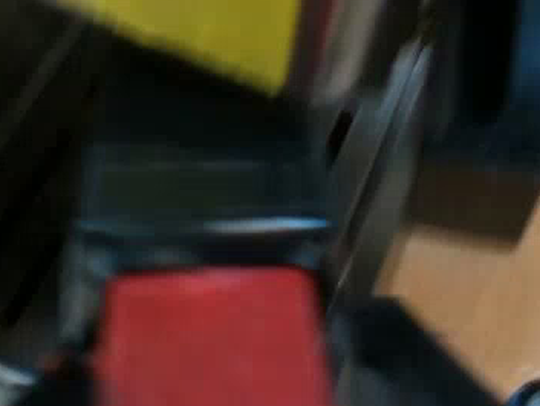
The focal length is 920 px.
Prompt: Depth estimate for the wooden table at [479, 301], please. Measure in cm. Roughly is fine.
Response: Around 32 cm.

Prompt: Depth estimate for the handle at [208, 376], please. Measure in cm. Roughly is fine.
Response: Around 9 cm.

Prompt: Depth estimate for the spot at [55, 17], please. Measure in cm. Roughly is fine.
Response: Around 28 cm.

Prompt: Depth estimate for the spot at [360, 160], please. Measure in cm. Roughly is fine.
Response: Around 28 cm.

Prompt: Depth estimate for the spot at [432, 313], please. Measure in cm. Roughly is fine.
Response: Around 32 cm.

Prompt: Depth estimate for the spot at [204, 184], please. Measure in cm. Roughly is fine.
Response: Around 9 cm.

